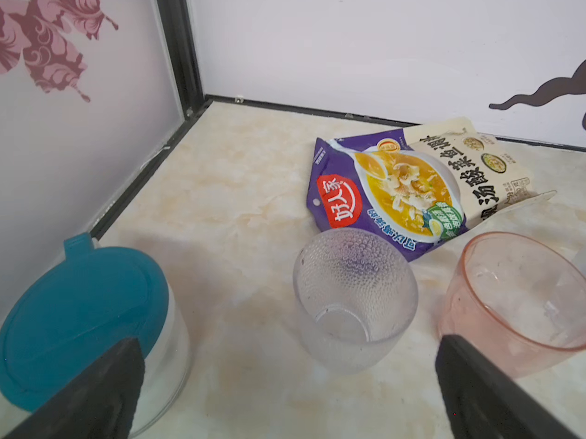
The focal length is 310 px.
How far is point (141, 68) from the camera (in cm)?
42.6
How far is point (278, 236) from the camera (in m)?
0.309
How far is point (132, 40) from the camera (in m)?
0.404
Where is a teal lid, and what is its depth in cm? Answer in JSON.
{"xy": [97, 301], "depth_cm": 17.3}
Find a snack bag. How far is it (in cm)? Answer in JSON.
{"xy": [413, 183], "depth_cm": 33.9}
